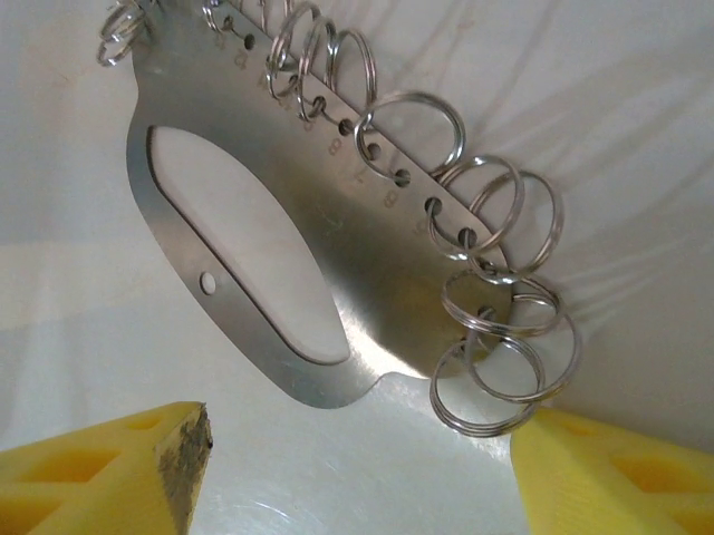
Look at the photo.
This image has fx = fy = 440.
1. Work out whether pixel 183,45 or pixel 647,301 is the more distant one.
pixel 183,45
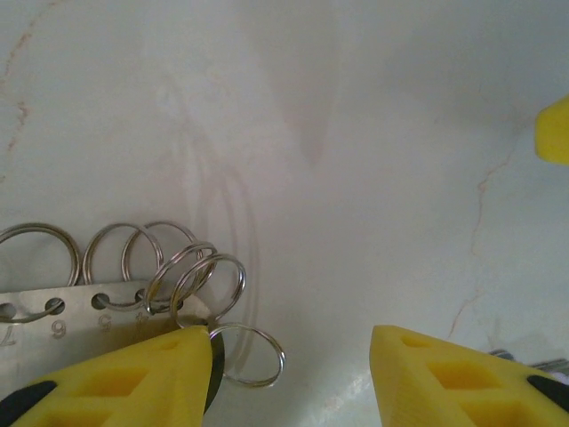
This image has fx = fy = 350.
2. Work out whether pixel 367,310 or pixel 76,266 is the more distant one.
pixel 367,310
